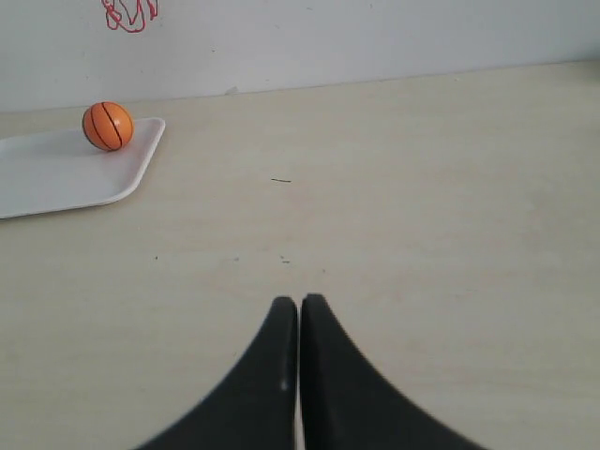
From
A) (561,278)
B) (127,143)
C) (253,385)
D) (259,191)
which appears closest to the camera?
(253,385)

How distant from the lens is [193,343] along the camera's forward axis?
12.79 inches

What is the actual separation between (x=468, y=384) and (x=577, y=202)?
20.7 cm

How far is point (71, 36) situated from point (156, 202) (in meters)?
0.340

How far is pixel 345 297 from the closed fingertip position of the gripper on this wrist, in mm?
223

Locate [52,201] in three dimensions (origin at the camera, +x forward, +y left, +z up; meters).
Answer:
(0.503, 0.265, 0.007)

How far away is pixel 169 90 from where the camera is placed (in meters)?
0.692

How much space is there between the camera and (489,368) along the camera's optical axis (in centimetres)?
27.7

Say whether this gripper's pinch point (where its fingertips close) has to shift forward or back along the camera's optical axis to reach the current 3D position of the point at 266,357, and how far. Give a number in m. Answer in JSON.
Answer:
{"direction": "back", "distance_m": 0.035}

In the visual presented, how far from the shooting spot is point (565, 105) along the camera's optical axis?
52.1cm

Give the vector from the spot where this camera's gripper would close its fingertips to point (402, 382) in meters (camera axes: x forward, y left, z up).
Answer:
(0.158, -0.063, -0.072)

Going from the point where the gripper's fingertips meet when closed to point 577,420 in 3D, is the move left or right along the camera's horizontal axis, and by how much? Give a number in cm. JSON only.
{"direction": "right", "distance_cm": 14.8}

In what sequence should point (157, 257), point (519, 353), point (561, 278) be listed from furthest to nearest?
point (157, 257) → point (561, 278) → point (519, 353)

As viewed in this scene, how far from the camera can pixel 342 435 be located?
0.061 m

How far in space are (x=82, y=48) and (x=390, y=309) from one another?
58.4cm

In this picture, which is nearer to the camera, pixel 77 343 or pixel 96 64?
pixel 77 343

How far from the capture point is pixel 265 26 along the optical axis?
24.45 inches

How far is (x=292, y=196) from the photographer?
0.451 metres

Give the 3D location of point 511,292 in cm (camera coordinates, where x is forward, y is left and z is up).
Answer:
(32.1, -14.6, -5.8)

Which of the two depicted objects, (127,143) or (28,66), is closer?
(127,143)

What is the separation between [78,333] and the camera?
349 millimetres

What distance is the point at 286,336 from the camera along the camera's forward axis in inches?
3.68

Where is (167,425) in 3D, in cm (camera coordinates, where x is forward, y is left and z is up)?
(27.9, 7.9, -13.0)

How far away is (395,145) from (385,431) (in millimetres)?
458

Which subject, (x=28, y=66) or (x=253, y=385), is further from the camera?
(x=28, y=66)

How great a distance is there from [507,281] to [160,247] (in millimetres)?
286

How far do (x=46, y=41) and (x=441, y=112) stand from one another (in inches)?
21.73
